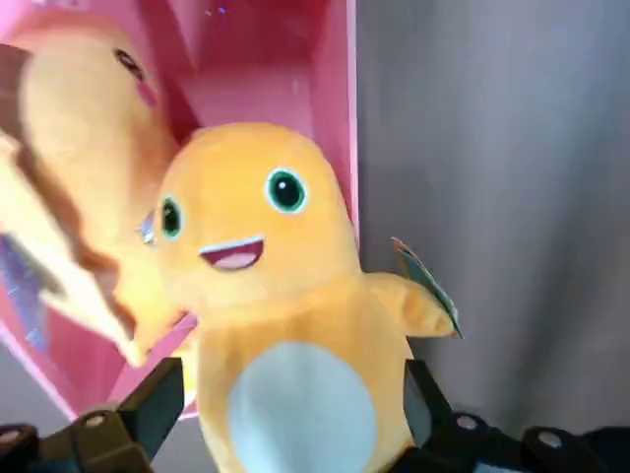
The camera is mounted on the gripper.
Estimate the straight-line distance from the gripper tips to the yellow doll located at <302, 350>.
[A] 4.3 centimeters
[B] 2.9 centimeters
[A]
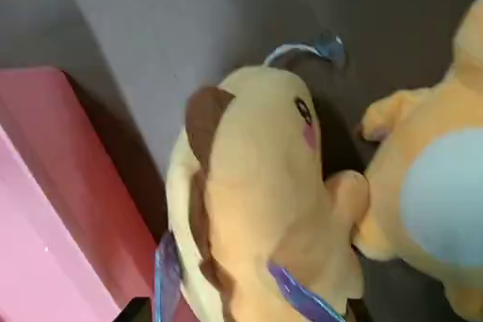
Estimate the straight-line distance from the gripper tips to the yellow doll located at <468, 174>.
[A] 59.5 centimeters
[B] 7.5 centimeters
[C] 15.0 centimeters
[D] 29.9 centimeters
[C]
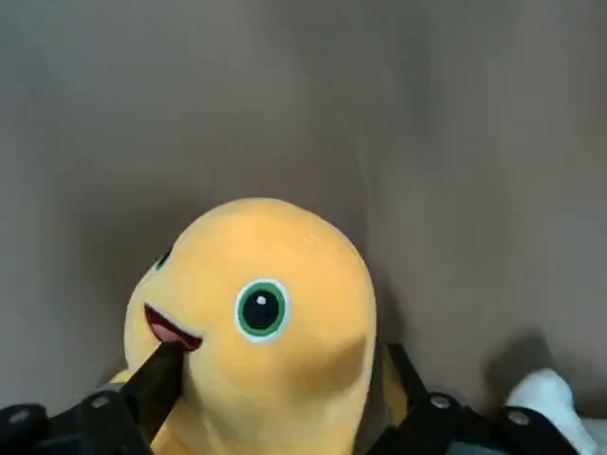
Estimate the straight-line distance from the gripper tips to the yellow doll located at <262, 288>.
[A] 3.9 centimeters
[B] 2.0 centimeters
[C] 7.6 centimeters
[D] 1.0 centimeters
[A]
